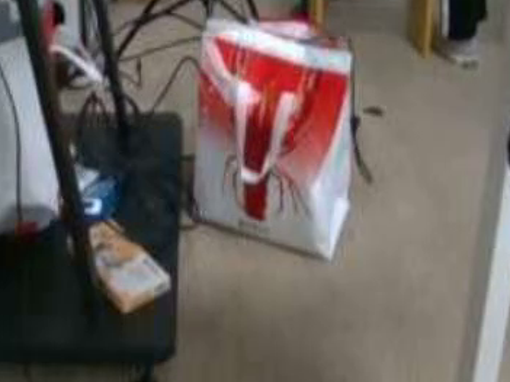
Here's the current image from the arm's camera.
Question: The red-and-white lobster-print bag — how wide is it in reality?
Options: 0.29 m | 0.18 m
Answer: 0.29 m

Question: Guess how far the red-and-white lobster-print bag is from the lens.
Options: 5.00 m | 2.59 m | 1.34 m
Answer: 1.34 m

